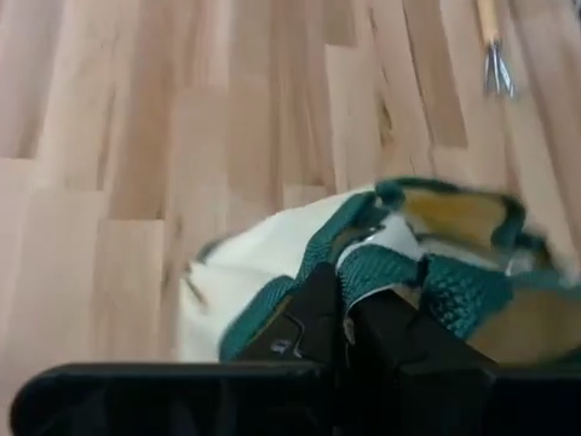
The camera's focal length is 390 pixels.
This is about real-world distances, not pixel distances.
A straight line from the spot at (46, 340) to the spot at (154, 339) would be 6.4 cm long.
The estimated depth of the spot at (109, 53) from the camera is 32.3 cm.
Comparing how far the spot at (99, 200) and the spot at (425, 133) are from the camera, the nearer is the spot at (99, 200).
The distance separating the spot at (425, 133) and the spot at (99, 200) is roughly 27.6 cm.
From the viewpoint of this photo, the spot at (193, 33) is 34.5 cm away.
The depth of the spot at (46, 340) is 25.0 cm.
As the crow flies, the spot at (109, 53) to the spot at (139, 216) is 14.3 cm.
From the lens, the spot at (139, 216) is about 28.6 cm away.
